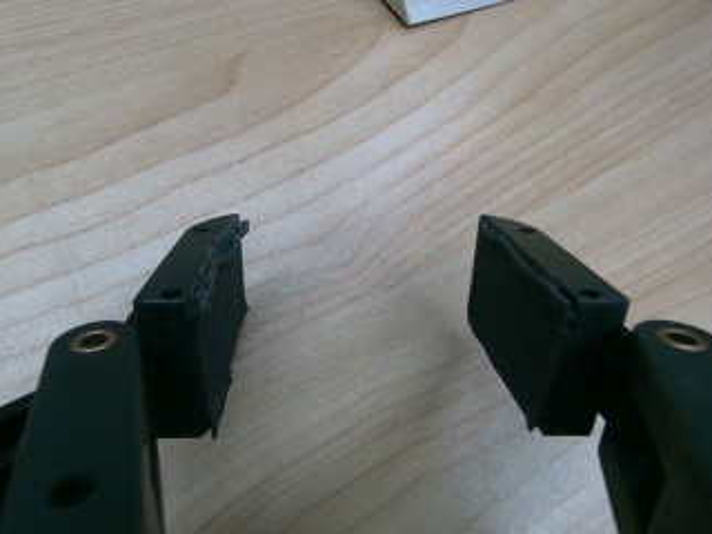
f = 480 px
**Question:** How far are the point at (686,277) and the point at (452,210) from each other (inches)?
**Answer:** Estimated: 2.5in.

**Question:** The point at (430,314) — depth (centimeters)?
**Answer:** It's 11.4cm away.

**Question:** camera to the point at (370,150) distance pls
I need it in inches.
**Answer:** 5.2in.

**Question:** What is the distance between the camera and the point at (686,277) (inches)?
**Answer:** The depth is 5.2in.

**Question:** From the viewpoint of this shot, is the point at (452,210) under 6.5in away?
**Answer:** Yep.

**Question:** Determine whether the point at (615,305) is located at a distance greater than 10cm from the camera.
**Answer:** Nope.

